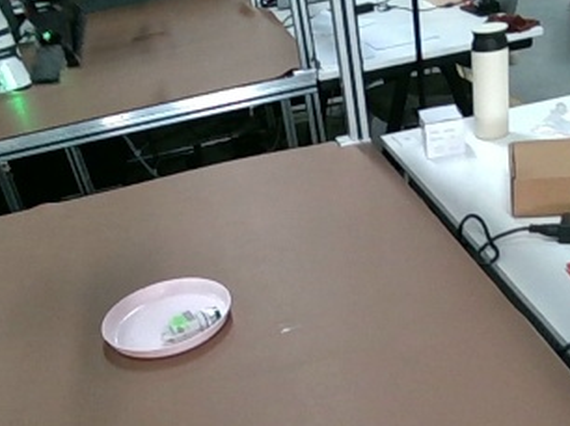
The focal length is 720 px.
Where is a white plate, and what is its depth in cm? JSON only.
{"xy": [138, 319], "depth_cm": 103.0}
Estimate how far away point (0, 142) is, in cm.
201.3
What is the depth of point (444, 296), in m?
0.968
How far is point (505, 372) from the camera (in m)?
0.816
